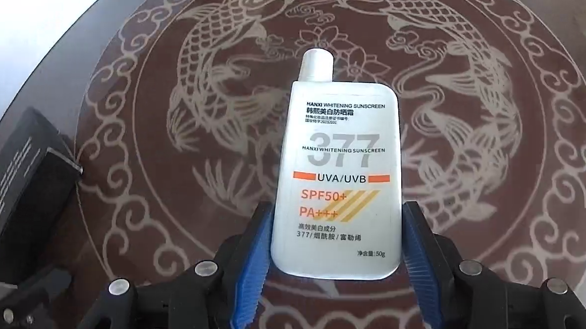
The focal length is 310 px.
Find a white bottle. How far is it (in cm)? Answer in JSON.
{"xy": [336, 226], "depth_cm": 10.8}
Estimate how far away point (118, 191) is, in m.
0.134
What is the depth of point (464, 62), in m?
0.173
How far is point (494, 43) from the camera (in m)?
0.182
